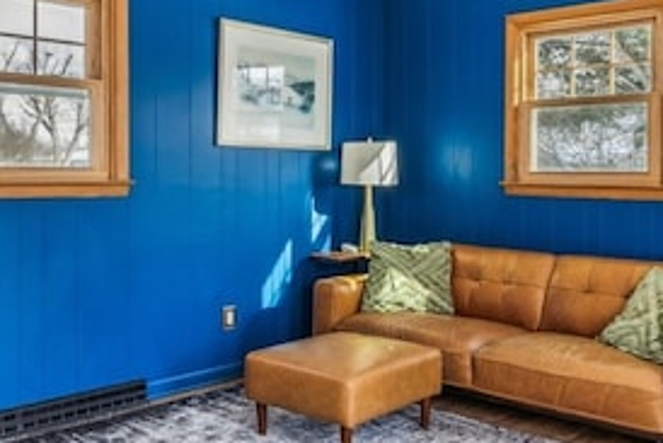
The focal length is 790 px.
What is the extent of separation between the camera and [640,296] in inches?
142

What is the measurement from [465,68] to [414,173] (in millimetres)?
800

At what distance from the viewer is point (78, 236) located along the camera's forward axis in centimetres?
401

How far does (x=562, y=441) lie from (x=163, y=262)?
7.32 ft

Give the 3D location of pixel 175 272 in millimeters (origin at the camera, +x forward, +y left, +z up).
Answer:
(4417, 823, -263)

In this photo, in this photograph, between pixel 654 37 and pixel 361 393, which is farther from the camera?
pixel 654 37

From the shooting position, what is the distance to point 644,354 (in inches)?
134

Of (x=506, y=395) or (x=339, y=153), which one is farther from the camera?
(x=339, y=153)

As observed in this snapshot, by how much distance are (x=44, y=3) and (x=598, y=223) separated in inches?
121

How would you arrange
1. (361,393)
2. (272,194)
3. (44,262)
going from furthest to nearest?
1. (272,194)
2. (44,262)
3. (361,393)

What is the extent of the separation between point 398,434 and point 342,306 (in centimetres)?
100

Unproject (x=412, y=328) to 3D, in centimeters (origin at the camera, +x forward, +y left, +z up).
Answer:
(413, -43, -55)

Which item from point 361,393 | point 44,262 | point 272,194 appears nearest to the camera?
point 361,393

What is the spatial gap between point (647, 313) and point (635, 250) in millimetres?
759

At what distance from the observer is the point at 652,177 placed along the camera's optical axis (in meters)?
4.10

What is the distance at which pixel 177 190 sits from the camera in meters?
4.40

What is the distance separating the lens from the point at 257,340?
484 centimetres

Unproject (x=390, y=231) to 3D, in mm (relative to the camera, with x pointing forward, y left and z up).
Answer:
(5491, -425, -60)

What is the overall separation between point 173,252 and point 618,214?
96.0 inches

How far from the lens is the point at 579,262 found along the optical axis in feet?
13.5

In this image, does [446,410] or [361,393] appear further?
[446,410]

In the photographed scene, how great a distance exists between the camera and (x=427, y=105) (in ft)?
17.1

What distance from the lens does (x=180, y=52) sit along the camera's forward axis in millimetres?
4351
